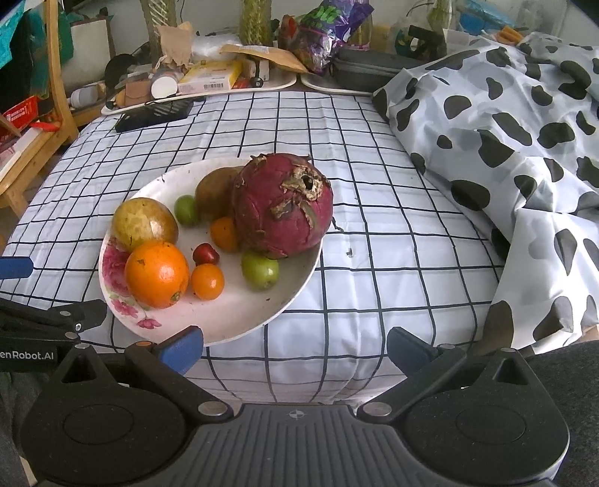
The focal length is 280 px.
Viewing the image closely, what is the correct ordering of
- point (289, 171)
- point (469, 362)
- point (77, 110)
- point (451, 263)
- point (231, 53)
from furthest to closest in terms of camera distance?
point (77, 110)
point (231, 53)
point (451, 263)
point (289, 171)
point (469, 362)

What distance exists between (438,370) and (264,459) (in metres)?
0.056

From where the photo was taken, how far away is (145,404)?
2.06 inches

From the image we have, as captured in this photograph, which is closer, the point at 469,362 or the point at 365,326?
the point at 469,362

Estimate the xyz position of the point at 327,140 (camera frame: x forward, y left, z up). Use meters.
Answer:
(0.355, -0.043, 0.164)

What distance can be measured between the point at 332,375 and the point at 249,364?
6.6 cm

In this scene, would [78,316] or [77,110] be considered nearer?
[78,316]

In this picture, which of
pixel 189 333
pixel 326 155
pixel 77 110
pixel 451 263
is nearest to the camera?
pixel 189 333

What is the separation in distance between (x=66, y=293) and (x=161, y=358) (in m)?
0.231

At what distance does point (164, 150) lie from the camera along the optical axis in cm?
35.0

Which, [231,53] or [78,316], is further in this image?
[231,53]

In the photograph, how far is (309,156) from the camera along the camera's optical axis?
0.329 meters

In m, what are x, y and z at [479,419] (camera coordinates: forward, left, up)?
(0.045, -0.041, -0.035)

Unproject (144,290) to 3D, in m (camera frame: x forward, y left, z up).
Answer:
(0.178, 0.107, -0.020)

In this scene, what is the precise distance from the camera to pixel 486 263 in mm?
246

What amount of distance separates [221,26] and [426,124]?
0.934 metres

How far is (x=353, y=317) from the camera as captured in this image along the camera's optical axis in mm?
217

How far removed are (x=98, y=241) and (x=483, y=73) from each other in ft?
1.967

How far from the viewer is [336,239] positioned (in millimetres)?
257

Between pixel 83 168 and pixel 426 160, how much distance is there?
1.704 ft

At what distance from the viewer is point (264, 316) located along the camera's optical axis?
0.624ft

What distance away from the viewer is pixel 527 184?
0.663ft

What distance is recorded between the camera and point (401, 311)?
22.0cm
